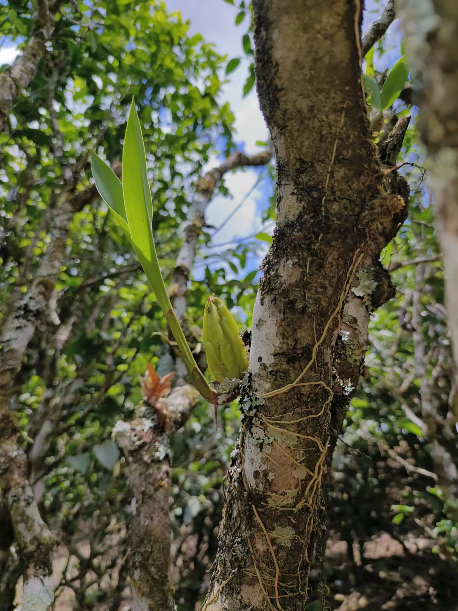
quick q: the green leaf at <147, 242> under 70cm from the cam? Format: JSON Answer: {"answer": true}
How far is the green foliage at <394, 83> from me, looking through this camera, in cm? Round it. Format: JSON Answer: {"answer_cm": 46}
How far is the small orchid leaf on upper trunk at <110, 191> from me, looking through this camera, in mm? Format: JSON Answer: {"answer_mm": 401}
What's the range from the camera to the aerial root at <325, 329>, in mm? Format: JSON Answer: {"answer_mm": 363}
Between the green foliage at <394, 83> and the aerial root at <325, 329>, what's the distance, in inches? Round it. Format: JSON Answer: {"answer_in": 11}
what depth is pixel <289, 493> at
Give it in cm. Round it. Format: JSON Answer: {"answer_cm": 37}
